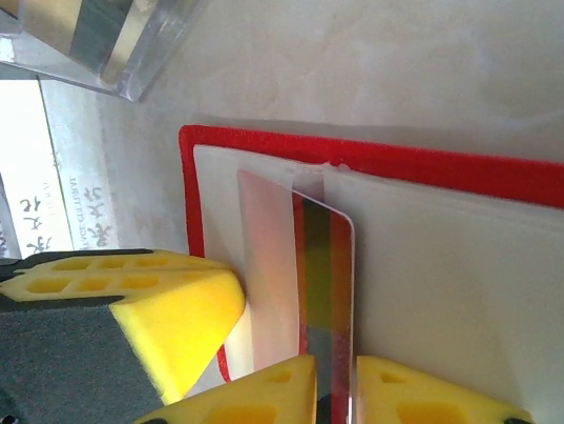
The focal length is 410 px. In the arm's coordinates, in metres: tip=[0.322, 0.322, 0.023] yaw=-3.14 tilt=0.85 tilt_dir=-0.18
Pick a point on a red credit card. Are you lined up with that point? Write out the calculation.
Red credit card: pixel (328, 268)
Spot straight below the gripper: (349, 370)
Offset right in the image ≈ -0.008 m
Offset up in the image ≈ 0.023 m
Image right, in the arm's axes = (cos(yaw), sin(yaw)) = (cos(-3.14), sin(-3.14)) = (-1.000, -0.002)
Image up, in the arm's axes = (-sin(yaw), cos(yaw)) = (0.002, -1.000)
Move = offset right × image right + offset up × image up = -0.008 × (-1.000, -0.002) + 0.023 × (0.002, -1.000) = (0.008, -0.023) m
New position = tip + move = (0.322, 0.322) + (0.008, -0.023) = (0.330, 0.299) m
Length of the move = √(0.008² + (-0.023)²) = 0.024 m
Lined up (within 0.02 m)? 0.024 ≥ 0.02, so no
